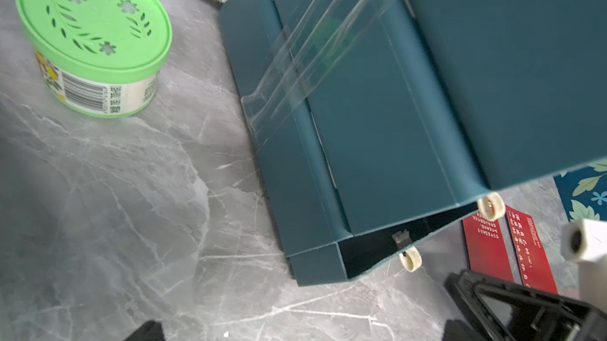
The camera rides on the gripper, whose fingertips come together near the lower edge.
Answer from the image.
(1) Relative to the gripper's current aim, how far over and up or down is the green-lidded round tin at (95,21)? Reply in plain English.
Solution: Shift 0.114 m to the left and 0.087 m up.
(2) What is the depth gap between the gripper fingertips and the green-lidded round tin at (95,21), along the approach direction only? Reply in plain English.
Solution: It's 0.108 m.
